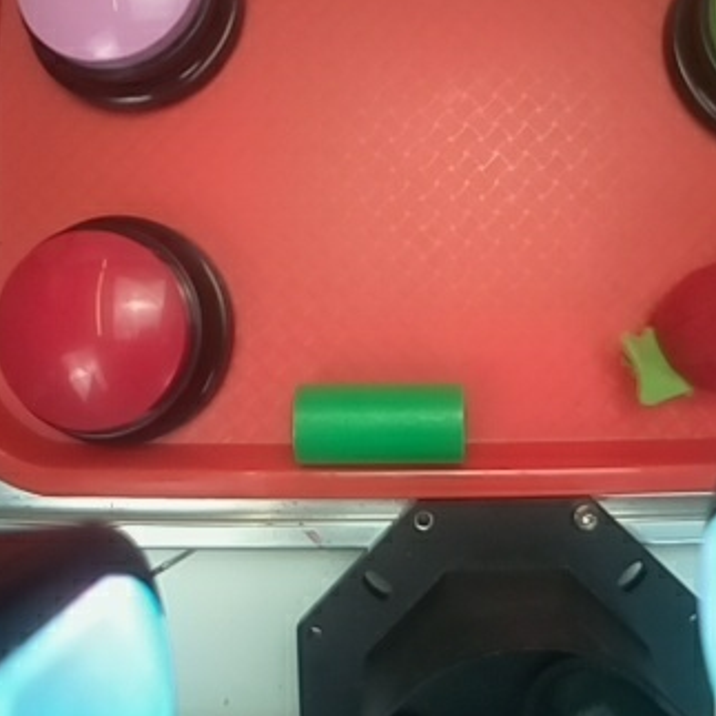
width of the red button (cm): 6.9
